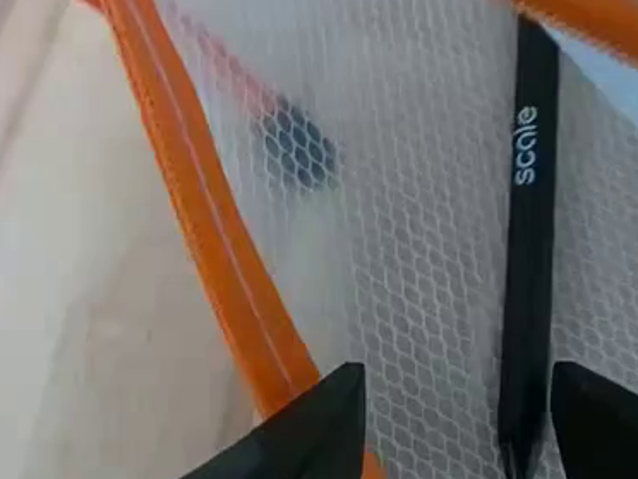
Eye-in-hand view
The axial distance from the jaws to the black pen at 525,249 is 2 cm.
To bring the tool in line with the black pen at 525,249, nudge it right.
